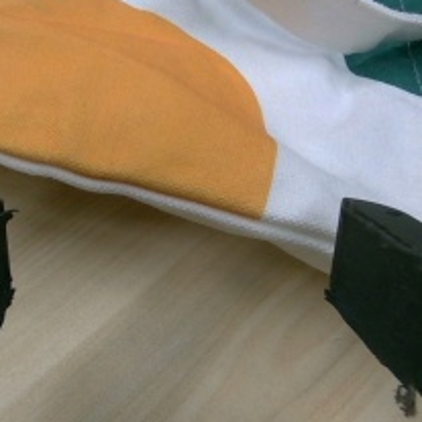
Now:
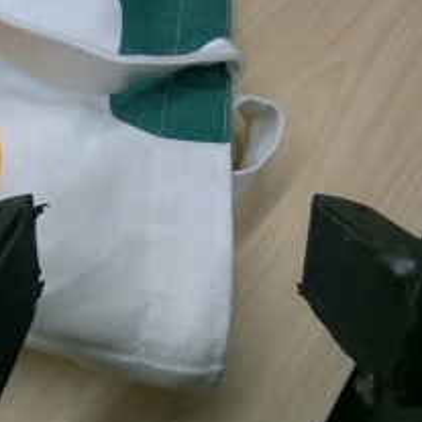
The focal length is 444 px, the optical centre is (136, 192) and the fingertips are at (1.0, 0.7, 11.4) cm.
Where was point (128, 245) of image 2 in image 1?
[419, 190]
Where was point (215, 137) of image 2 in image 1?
out of view
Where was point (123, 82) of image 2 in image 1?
[378, 41]
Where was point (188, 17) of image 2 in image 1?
out of view
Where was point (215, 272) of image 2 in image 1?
out of view
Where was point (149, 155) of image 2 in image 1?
[420, 112]
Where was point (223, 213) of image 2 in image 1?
out of view
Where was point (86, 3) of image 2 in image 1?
out of view
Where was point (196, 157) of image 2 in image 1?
out of view
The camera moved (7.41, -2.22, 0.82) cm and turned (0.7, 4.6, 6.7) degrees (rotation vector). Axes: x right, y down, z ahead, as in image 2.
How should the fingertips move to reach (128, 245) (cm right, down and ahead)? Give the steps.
In image 1: (419, 190)
Lens distortion: small
Without the rotation = (419, 190) rotated by (-0.7, -4.6, -6.7) degrees = (369, 166)
Parallax in x = 369 − 128 = 241 px
Pixels from centre = 369 − 136 = 233 px
Depth = (focal length × move right − pixels from centre × move ahead) / parallax = (444 × 7.41 − 233 × 0.82) / 241 = (3290.04 − 191.06) / 241 = 3098.98 / 241 = 12.9 cm
Right of the camera = (x − centre x) × depth / focal length = (128 − 136) × 12.9 / 444 = -0.2 cm
Down from the camera = (y − centre y) × depth / focal length = (245 − 192) × 12.9 / 444 = 1.5 cm
Offset = (right, down, depth) − fingertips = (-0.2, 1.5, 12.9) − (1.0, 0.7, 11.4) = (-1.2, 0.8, 1.5) cm
If I closed now, would that point be between the fingertips? maybe
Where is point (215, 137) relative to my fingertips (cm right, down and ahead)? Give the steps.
In image 1: out of view, so can't triangulate
Depth ≈ 15.3 cm
Right of the camera = (x − centre x) × depth / focal length = (215 − 136) × 15.3 / 444 = 2.7 cm
Down from the camera = (y − centre y) × depth / focal length = (137 − 192) × 15.3 / 444 = -1.9 cm
Offset = (right, down, depth) − fingertips = (2.7, -1.9, 15.3) − (1.0, 0.7, 11.4) = (1.7, -2.6, 3.9) cm
If I closed now, would that point be between the fingertips? no
